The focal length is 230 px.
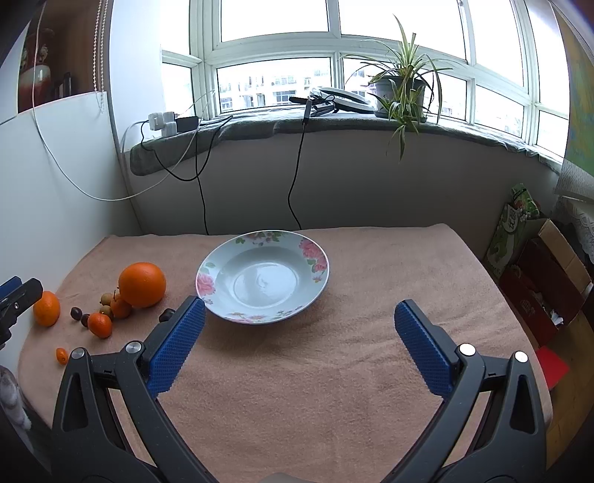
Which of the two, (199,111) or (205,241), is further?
(199,111)

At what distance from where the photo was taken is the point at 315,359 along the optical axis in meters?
0.211

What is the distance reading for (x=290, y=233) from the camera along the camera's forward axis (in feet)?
1.183

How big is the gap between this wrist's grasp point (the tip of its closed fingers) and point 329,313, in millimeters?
153

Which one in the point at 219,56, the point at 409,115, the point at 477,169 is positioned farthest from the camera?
the point at 219,56

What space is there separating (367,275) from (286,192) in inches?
11.53

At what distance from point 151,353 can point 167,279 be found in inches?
12.30

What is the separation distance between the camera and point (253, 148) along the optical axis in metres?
0.477

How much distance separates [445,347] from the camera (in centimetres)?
6.3

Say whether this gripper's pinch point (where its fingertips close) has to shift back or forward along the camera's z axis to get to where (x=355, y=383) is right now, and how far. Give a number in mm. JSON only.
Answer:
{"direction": "forward", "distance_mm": 53}

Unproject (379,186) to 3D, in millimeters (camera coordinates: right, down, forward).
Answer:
(195, -116, 519)

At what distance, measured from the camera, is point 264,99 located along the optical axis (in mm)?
1122

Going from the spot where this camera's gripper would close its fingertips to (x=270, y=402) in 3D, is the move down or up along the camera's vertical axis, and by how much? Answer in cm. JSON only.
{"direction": "down", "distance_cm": 12.1}

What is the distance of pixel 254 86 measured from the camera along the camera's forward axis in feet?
3.515

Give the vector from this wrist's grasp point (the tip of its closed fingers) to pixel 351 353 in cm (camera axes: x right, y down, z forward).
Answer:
(5.4, 8.9, 8.4)

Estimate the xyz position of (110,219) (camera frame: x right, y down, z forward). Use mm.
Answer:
(-518, -43, 470)

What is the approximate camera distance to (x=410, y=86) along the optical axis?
1.193 feet

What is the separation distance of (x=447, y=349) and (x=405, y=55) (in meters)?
0.661

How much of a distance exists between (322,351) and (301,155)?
399mm

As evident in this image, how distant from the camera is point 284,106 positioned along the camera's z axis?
1.131m

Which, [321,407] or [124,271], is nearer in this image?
[321,407]

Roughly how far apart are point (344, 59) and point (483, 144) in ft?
2.965

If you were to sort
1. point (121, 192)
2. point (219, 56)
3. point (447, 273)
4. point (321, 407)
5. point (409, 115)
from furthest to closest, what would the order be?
point (219, 56) → point (121, 192) → point (409, 115) → point (447, 273) → point (321, 407)

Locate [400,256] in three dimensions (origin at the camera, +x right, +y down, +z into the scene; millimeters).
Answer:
(165, 35, 343)

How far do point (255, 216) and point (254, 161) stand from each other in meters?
0.139

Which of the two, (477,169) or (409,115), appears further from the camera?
(477,169)

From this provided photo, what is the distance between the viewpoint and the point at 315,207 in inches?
21.49
